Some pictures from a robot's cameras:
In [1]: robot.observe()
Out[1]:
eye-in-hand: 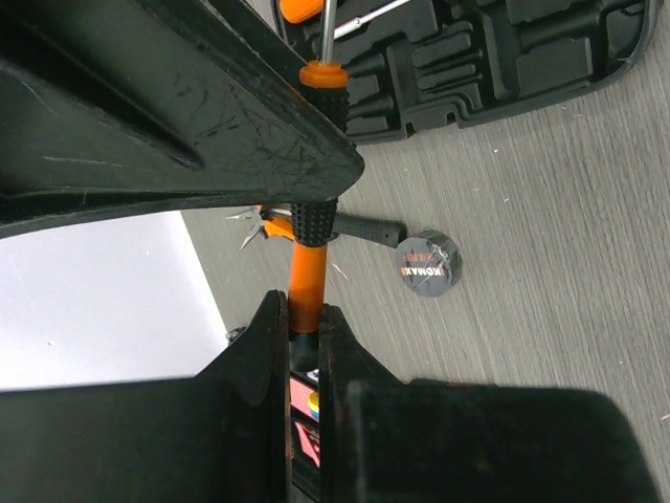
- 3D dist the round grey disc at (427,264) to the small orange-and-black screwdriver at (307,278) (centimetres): 24.8
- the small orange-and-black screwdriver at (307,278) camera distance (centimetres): 13.0
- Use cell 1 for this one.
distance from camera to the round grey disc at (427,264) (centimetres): 36.4
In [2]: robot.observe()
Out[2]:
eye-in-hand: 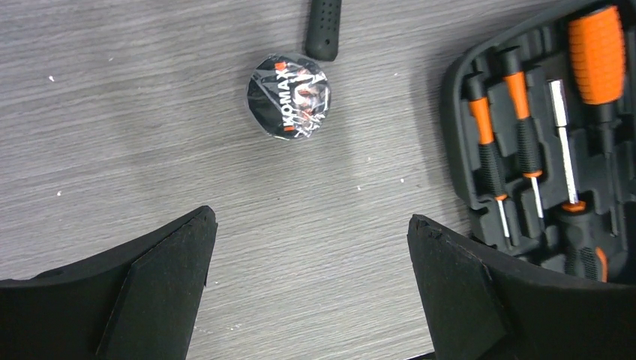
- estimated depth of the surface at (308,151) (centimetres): 23.2
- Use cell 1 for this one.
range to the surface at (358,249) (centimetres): 44.5
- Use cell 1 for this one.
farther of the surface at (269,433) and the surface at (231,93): surface at (231,93)
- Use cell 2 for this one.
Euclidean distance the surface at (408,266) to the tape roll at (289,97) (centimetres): 17.0
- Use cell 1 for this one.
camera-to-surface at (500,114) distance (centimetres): 27.2
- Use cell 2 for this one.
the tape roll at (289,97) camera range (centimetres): 20.1
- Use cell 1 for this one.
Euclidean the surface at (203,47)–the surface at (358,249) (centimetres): 37.2
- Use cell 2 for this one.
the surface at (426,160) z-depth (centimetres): 24.9
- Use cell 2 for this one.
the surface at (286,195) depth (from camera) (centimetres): 23.8
